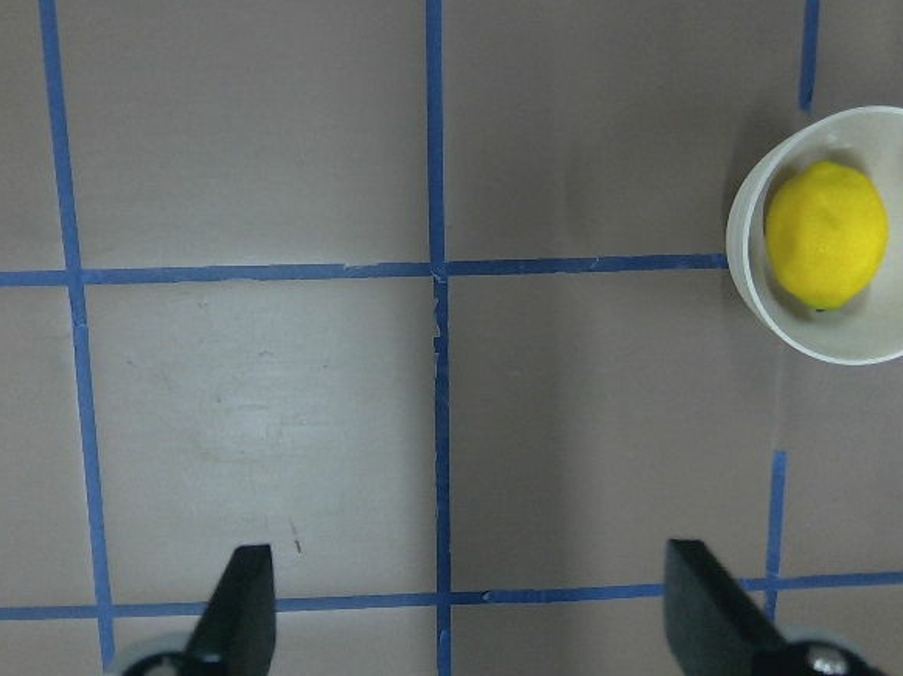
Up or down in the image to point at the yellow lemon at (826, 221)?
a. down
b. up
b
How far must the fingertips go to be at the bowl at (860, 333)?
a. 41 centimeters
b. 62 centimeters
c. 139 centimeters
d. 93 centimeters
a
The yellow lemon at (826, 221) right of the gripper?
a. Yes
b. No
a
